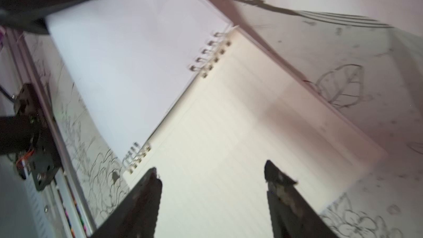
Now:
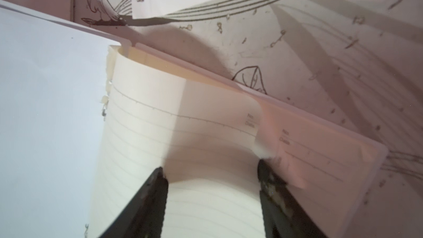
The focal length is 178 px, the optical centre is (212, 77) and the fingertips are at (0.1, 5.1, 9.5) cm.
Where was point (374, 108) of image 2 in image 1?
out of view
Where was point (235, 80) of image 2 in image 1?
[338, 71]
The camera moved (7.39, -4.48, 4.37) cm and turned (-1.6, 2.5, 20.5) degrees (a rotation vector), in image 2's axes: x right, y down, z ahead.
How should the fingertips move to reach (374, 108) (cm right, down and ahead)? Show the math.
Match in image 1: out of view, so can't triangulate
Depth ≈ 7.9 cm
Right of the camera = (x − centre x) × depth / focal length = (374 − 212) × 7.9 / 178 = 7.2 cm
Down from the camera = (y − centre y) × depth / focal length = (108 − 77) × 7.9 / 178 = 1.4 cm
From the fingertips = (right, down, depth) − fingertips = (7.2, 1.4, 7.9) − (0.1, 5.1, 9.5) = (7.1, -3.7, -1.6) cm
Between the fingers? no
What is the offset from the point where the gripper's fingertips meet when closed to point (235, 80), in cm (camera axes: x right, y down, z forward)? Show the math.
Match in image 1: (338, 71)
Lens distortion: small
Without the rotation = (338, 71) rotated by (1.6, -2.5, -20.5) degrees = (317, 25)
Disparity in x = 317 − 235 = 82 px
Pixels from centre = 317 − 212 = 105 px
Depth = (focal length × move right − pixels from centre × move ahead) / disparity = (178 × 7.39 − 105 × 4.37) / 82 = (1315.42 − 458.85) / 82 = 856.57 / 82 = 10.4 cm
Right of the camera = (x − centre x) × depth / focal length = (235 − 212) × 10.4 / 178 = 1.3 cm
Down from the camera = (y − centre y) × depth / focal length = (80 − 77) × 10.4 / 178 = 0.2 cm
From the fingertips = (right, down, depth) − fingertips = (1.3, 0.2, 10.4) − (0.1, 5.1, 9.5) = (1.2, -4.9, 0.9) cm
Between the fingers? no
